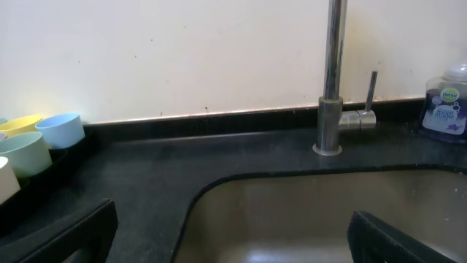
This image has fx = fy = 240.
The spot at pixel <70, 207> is 0.0 centimetres above the work surface.
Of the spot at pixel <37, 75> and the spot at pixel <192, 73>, the spot at pixel <192, 73> is lower.
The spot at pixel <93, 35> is 22.5 centimetres above the work surface.
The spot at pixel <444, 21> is 18.5 centimetres above the work surface.
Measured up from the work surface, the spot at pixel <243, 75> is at 12.0 centimetres.
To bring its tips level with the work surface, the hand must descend 17.1 centimetres.
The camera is 24.5 centimetres above the work surface.
